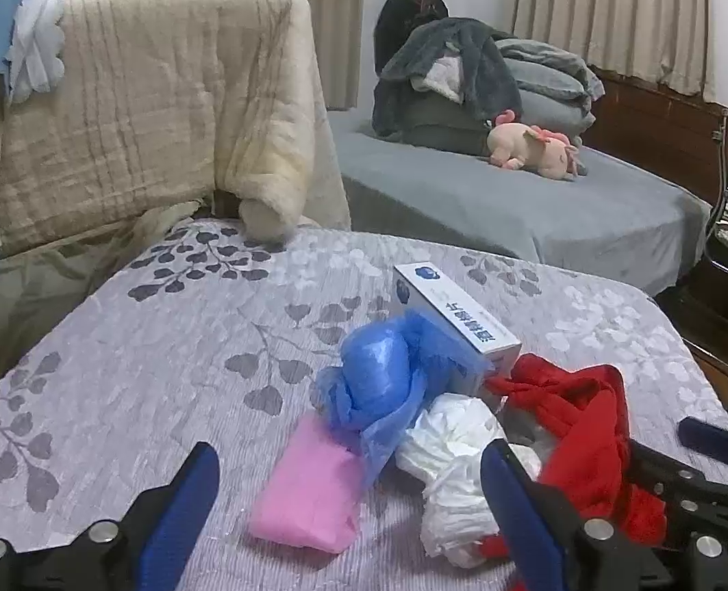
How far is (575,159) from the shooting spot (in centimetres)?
116.1

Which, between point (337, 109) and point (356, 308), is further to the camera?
point (337, 109)

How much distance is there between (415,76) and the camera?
129.4 cm

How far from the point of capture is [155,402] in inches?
8.90

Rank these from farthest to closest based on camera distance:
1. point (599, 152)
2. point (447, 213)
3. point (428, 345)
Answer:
point (599, 152)
point (447, 213)
point (428, 345)

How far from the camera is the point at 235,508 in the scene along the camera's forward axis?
0.573ft

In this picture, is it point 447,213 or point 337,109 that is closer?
point 447,213

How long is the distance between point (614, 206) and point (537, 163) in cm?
28.2

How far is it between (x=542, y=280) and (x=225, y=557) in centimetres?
38.7

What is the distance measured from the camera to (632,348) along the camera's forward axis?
1.053 ft

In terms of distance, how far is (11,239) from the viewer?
0.336 m

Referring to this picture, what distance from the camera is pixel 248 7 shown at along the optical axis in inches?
14.66

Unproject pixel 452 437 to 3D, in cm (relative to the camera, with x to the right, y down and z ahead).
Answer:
(4.1, 6.5, 18.3)

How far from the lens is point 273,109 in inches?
16.45

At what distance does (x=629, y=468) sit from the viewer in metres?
0.153

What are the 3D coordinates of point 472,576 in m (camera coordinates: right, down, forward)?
(0.050, 0.124, 0.152)

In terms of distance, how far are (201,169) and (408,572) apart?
46.1 centimetres

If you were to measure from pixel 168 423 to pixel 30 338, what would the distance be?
120.6 cm

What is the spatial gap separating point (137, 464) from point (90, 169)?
33.1 cm

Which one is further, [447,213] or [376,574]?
[447,213]

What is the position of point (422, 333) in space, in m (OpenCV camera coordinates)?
(0.028, 0.018, 0.199)

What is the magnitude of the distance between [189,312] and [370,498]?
0.679 feet

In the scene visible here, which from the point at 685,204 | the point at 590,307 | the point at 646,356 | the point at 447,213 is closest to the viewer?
the point at 646,356
